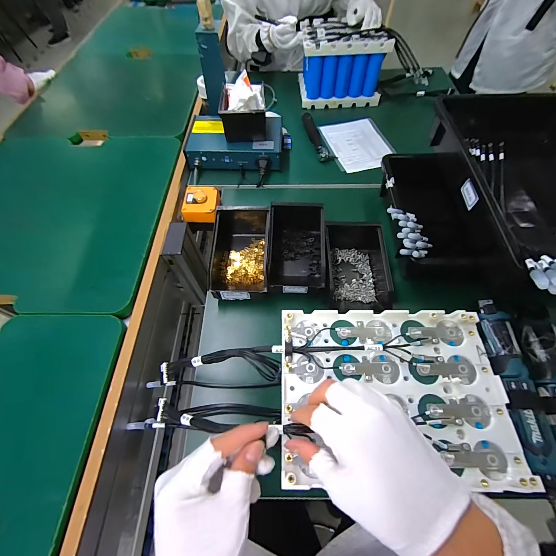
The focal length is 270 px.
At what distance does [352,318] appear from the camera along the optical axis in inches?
13.27

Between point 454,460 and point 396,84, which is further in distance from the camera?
point 396,84

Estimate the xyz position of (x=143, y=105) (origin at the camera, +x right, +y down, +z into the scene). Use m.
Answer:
(-0.718, -0.922, 1.476)

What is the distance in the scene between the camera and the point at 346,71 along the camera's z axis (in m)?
0.78

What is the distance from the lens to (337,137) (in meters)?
0.76

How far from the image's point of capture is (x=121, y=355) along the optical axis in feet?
1.40

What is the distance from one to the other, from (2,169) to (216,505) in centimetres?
83.0

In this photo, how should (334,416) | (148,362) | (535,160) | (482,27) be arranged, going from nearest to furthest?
1. (334,416)
2. (148,362)
3. (535,160)
4. (482,27)

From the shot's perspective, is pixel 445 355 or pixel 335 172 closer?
pixel 445 355

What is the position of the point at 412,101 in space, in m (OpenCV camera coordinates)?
(0.421, -0.551, 0.860)

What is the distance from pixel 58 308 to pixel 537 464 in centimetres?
77.2

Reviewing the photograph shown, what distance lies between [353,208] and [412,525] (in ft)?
1.83

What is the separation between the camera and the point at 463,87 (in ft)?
4.14

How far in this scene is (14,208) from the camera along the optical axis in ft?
1.87

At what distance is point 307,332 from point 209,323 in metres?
0.22

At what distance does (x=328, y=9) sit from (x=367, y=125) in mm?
491

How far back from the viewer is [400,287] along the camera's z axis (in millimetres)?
531

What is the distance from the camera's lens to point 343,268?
0.54 meters

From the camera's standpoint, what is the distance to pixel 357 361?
1.023 feet

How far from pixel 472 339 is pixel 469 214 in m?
0.26

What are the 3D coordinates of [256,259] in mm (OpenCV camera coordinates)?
(-43, -38, 553)

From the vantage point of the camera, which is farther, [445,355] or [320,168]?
[320,168]

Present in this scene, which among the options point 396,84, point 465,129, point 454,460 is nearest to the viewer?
point 454,460
